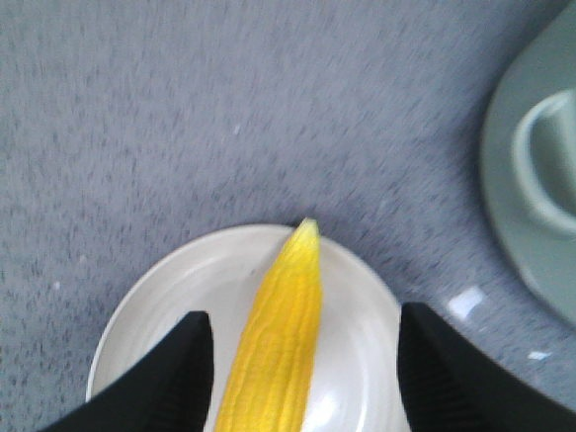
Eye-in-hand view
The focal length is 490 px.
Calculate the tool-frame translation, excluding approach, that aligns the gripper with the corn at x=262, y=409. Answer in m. 0.02 to the left, 0.11 down
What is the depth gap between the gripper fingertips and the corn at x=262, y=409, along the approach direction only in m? 0.10
